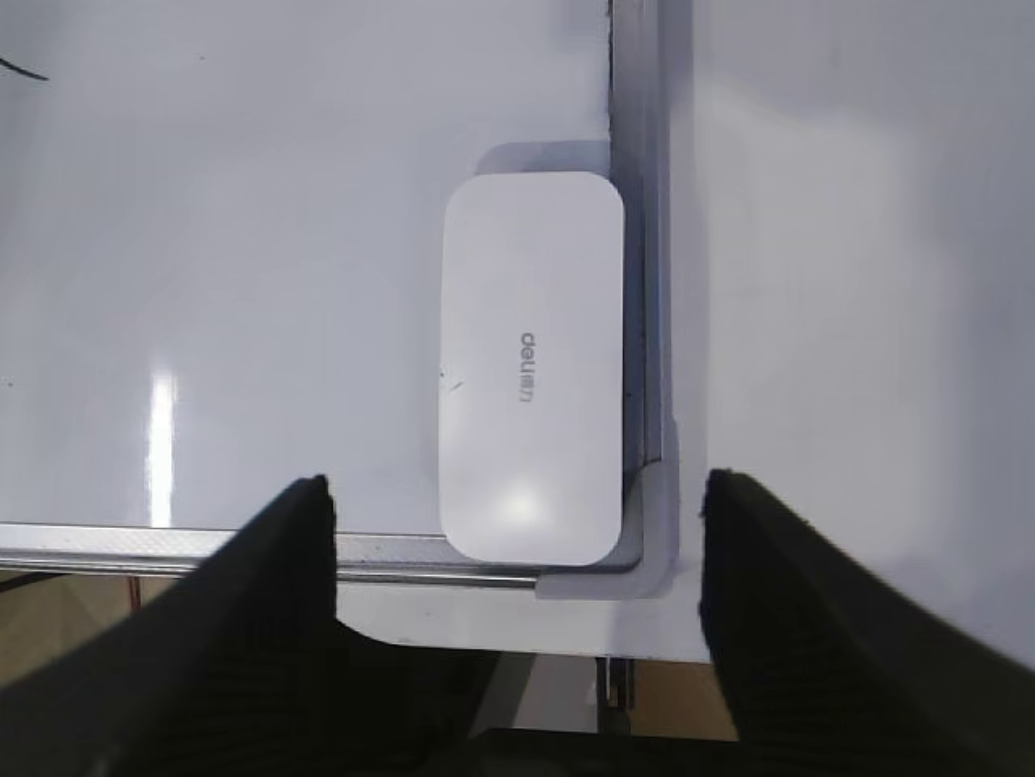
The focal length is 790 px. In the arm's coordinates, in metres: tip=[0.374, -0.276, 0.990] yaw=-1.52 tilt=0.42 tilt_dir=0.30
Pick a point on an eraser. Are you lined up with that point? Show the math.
Eraser: pixel (532, 365)
Where the gripper would land: (552, 429)
Offset right in the image ~ -0.007 m
Offset up in the image ~ 0.021 m
Image right, in the arm's axes = (cos(yaw), sin(yaw)) = (cos(-1.52), sin(-1.52)) = (0.051, -0.999)
Image up, in the arm's axes = (-sin(yaw), cos(yaw)) = (0.999, 0.051)
Move = offset right * image right + offset up * image up = -0.007 * (0.051, -0.999) + 0.021 * (0.999, 0.051) = (0.021, 0.008) m
Goal = tip + move = (0.374, -0.276) + (0.021, 0.008) = (0.395, -0.268) m
Length of the move = sqrt(0.021**2 + 0.008**2) = 0.022 m
Lined up (within 0.02 m)? 0.022 >= 0.02, so no
